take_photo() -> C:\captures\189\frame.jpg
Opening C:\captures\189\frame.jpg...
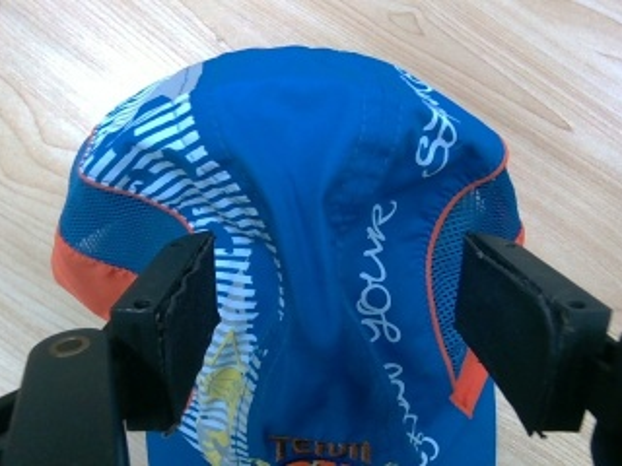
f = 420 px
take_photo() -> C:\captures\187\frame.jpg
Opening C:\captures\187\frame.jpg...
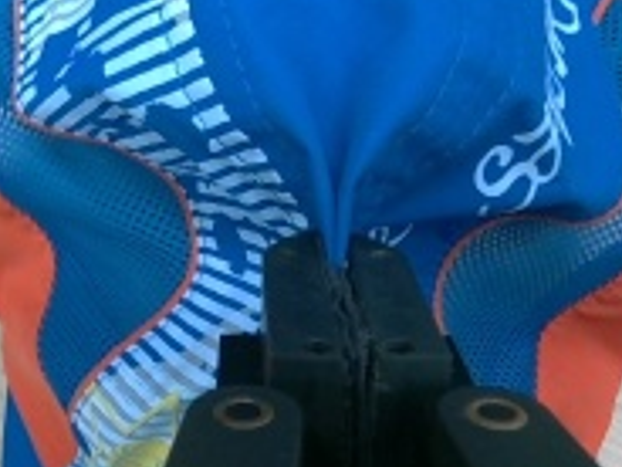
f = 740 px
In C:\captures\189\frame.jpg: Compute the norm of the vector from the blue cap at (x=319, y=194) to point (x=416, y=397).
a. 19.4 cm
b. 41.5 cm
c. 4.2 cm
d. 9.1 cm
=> d
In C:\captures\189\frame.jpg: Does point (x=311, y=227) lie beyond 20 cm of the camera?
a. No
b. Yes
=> a
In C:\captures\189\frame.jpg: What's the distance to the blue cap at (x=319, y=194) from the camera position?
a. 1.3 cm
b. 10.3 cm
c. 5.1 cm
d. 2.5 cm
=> b
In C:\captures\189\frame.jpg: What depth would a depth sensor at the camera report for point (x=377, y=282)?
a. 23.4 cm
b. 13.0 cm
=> b
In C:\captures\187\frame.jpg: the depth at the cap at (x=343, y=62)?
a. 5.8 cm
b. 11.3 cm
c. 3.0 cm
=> b
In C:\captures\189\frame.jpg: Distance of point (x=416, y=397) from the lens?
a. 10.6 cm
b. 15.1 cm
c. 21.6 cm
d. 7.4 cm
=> b
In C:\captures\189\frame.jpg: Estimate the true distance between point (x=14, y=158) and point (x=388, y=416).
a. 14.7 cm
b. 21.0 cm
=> b
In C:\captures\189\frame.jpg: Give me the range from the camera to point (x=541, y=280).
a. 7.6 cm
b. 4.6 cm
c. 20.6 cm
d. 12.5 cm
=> a
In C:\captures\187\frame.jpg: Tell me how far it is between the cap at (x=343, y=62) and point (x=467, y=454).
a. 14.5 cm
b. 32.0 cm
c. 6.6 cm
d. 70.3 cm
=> c
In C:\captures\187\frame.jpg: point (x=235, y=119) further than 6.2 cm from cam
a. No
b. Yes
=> b
